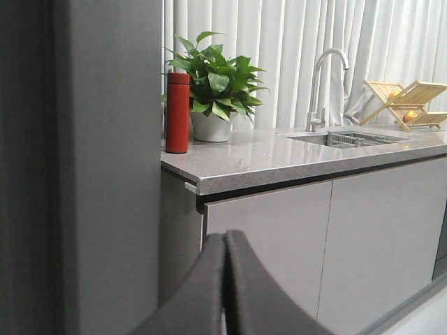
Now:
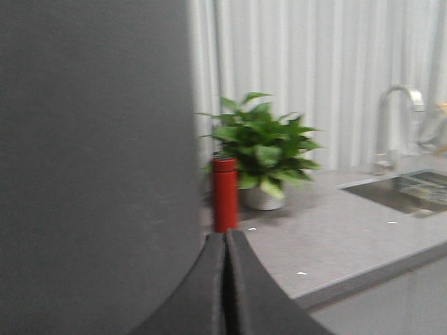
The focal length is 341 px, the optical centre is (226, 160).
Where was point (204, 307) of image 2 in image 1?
on the gripper
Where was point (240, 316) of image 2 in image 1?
on the gripper
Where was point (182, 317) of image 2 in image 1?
on the gripper
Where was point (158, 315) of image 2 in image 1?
on the gripper
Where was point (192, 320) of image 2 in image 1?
on the gripper
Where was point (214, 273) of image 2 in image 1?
on the gripper
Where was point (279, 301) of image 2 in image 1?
on the gripper
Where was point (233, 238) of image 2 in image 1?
on the gripper
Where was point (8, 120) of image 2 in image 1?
out of view
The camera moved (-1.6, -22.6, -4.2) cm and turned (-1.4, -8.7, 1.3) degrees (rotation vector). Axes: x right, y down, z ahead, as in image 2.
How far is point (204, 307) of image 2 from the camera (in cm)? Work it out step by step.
Match in image 1: it moves with the camera, so can't triangulate
Estimated depth ≈ 7.1 cm
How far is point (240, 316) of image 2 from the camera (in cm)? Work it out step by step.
Match in image 1: it moves with the camera, so can't triangulate
Estimated depth ≈ 6.9 cm
